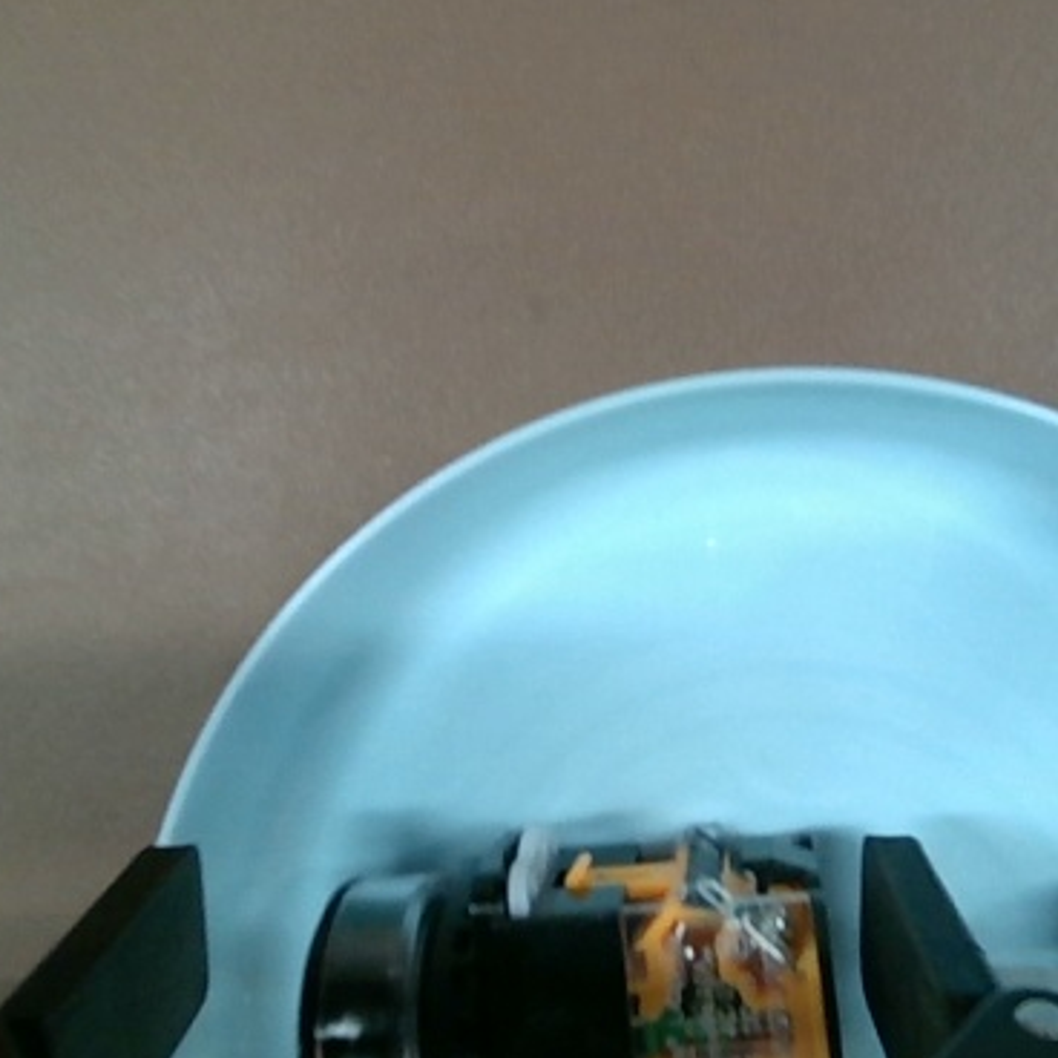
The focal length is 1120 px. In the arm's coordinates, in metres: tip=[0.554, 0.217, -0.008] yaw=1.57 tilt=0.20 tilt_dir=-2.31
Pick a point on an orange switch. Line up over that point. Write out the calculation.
Orange switch: at (610, 1007)
Going straight down, the gripper lands at: (539, 864)
Offset right in the picture ≈ 0.015 m
Offset up in the picture ≈ -0.008 m
Picture right, in the arm's axes = (cos(yaw), sin(yaw)) = (cos(1.57), sin(1.57)) = (0.001, 1.000)
Picture up, in the arm's axes = (-sin(yaw), cos(yaw)) = (-1.000, 0.001)
Move = offset right * picture right + offset up * picture up = 0.015 * (0.001, 1.000) + (-0.008) * (-1.000, 0.001) = (0.008, 0.015) m
Target = tip + move = (0.554, 0.217) + (0.008, 0.015) = (0.562, 0.232) m
Length of the move = sqrt(0.008^2 + 0.015^2) = 0.017 m
Lined up before the move (within 0.02 m)? 0.017 < 0.02, so yes
